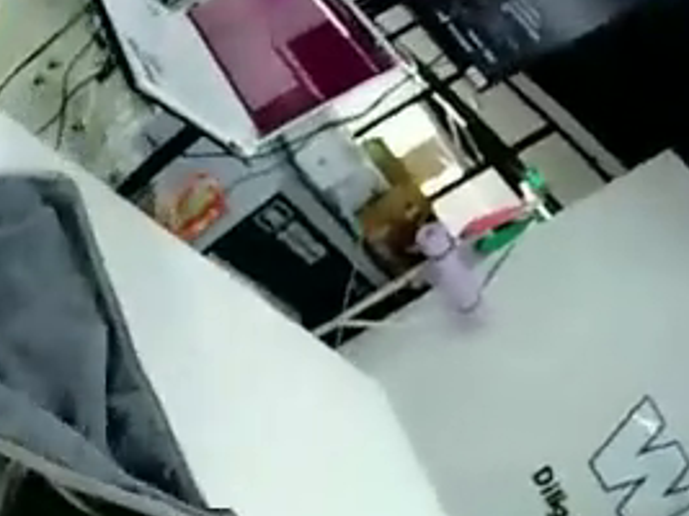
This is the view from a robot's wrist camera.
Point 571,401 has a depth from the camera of 2.53 m.
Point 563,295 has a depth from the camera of 2.73 m.
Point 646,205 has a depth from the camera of 2.73 m.
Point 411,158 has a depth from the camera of 4.50 m.
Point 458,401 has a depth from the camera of 2.75 m.
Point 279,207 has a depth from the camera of 2.38 m.
